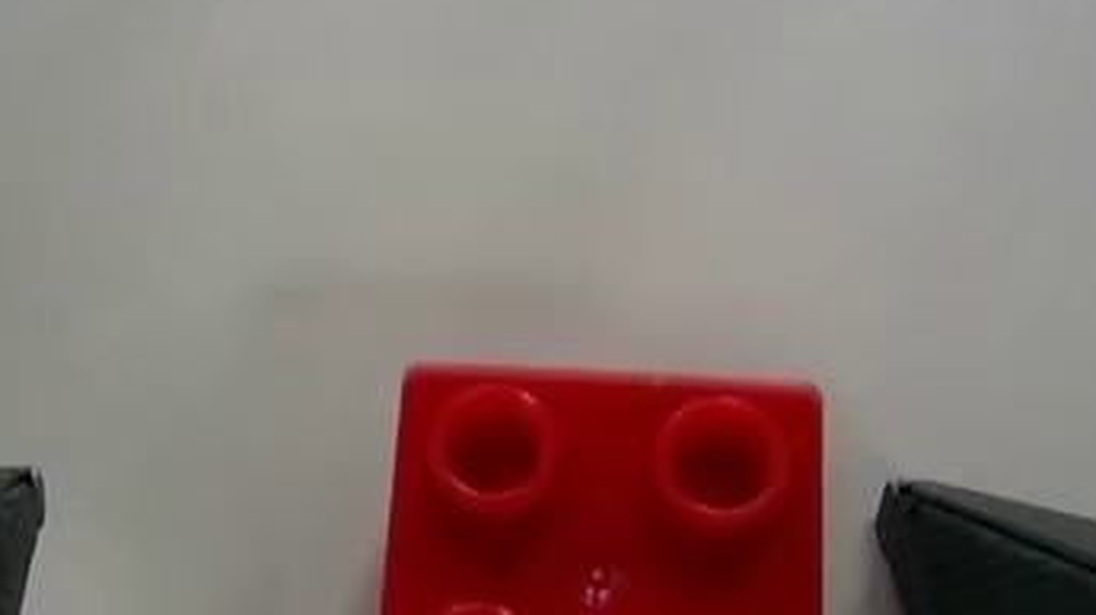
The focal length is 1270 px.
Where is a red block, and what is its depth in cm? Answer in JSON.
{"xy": [606, 533], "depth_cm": 9.2}
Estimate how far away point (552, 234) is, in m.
0.12
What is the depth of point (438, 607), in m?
0.09
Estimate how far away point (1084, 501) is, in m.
0.10
